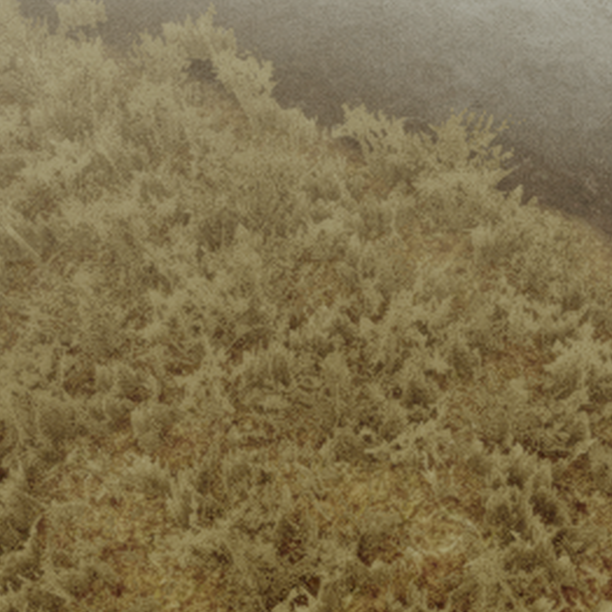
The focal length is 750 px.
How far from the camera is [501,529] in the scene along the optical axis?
400cm

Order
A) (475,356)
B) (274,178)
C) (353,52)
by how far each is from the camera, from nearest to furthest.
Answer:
1. (475,356)
2. (274,178)
3. (353,52)

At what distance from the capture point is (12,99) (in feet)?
22.0

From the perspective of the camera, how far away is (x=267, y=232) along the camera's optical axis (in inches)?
213

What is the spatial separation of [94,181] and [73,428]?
87.4 inches

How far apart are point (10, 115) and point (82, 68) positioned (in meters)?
0.61

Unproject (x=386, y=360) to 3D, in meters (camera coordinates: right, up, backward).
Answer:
(0.50, -0.32, -4.48)

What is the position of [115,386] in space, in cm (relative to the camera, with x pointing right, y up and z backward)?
(-103, -43, -459)

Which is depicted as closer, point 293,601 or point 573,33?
point 293,601

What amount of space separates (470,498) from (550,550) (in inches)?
23.7

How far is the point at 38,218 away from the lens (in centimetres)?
532

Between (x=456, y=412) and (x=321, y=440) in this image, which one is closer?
(x=456, y=412)

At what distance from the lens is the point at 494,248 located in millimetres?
5033

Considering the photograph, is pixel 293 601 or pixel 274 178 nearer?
pixel 293 601

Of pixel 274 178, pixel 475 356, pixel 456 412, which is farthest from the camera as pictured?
pixel 274 178

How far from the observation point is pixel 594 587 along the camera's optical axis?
3.76 metres

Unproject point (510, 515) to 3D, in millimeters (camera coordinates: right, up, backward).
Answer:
(1083, -1082, -3884)

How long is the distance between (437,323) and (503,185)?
1656 mm

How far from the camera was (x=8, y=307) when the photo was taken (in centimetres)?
528

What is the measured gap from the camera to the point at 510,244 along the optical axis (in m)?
4.99

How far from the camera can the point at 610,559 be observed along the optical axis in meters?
3.83

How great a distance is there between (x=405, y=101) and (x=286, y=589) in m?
4.17

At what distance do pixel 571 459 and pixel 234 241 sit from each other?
8.31ft
